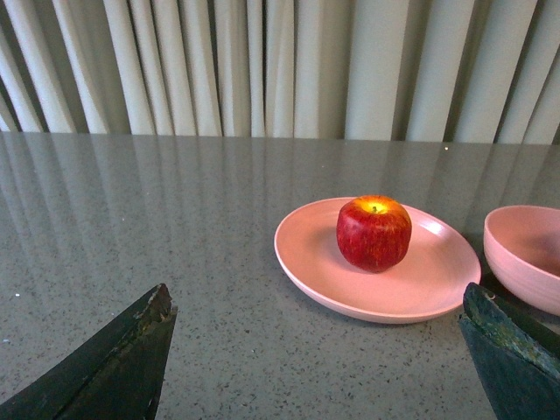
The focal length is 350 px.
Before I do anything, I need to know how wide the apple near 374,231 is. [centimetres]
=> 6.8 centimetres
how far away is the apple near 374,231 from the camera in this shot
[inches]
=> 12.2 inches
